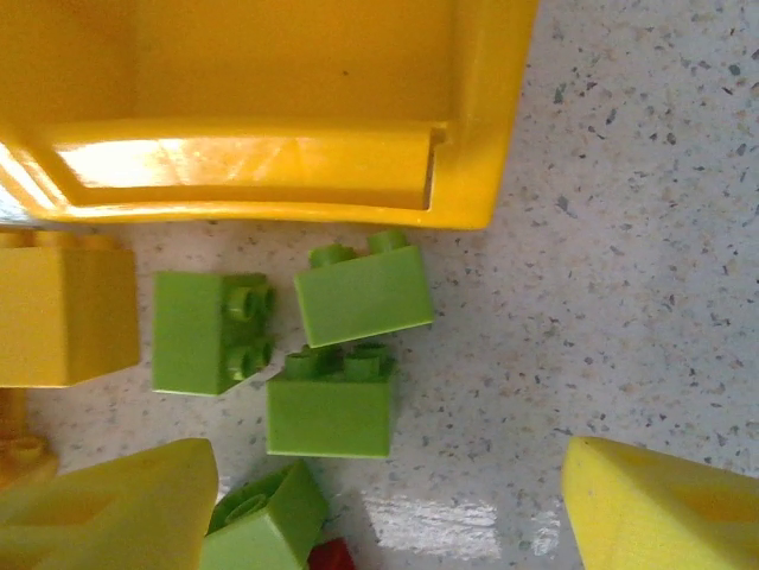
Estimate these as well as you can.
Nudging the yellow brick at (65, 312) sideways with fingers on its left side in the camera's view: toward the gripper or away from the gripper?
toward the gripper
Which direction, left or right, would you tug the yellow brick at (65, 312) to get it nearer the middle of the image?
right
